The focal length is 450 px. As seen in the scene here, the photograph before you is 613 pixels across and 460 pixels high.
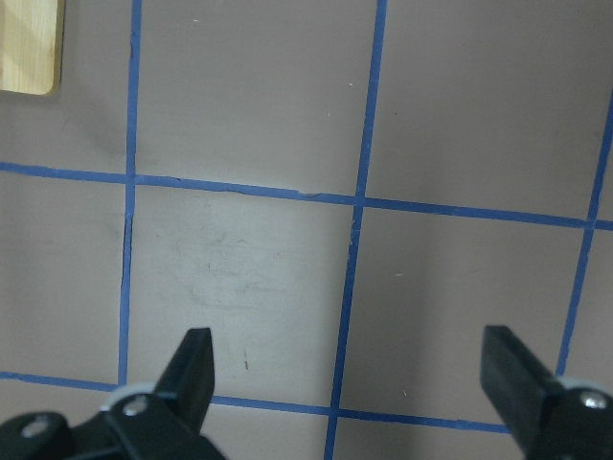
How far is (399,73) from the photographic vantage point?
1.453 feet

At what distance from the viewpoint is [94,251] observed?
1.574 ft

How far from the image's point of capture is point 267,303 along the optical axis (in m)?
0.483

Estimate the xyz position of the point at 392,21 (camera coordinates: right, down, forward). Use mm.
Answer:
(76, -201, 436)

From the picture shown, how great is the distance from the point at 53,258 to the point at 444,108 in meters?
0.440

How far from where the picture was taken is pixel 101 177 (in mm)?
467

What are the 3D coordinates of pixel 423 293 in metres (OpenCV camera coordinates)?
(0.116, 0.069, 0.477)

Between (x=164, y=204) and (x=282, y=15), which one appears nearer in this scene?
(x=282, y=15)

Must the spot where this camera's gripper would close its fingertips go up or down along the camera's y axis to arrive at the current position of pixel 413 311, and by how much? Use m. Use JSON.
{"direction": "down", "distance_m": 0.051}

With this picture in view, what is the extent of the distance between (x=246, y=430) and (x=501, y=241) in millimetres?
349

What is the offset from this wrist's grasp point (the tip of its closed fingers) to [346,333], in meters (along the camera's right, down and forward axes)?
(0.023, 0.076, 0.327)

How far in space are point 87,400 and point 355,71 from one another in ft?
1.525

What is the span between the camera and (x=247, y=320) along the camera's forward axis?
0.487 m

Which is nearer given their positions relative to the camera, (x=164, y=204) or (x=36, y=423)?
(x=36, y=423)

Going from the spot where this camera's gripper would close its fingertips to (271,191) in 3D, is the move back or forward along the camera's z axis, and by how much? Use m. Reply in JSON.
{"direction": "forward", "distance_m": 0.305}

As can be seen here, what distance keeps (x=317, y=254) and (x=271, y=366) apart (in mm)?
137

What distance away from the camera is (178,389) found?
110mm

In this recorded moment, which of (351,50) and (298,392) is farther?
(298,392)

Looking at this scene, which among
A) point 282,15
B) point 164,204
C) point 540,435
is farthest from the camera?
point 164,204

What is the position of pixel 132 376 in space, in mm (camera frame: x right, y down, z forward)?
(-203, 165, 501)

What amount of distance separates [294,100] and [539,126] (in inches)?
9.70

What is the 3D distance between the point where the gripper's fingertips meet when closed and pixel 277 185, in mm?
319

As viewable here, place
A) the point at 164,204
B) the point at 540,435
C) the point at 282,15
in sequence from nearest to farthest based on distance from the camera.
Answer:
the point at 540,435, the point at 282,15, the point at 164,204

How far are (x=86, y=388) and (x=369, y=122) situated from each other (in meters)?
0.429

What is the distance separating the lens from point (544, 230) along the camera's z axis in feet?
1.519

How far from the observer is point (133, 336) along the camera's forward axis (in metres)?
0.494

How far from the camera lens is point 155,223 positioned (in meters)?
0.473
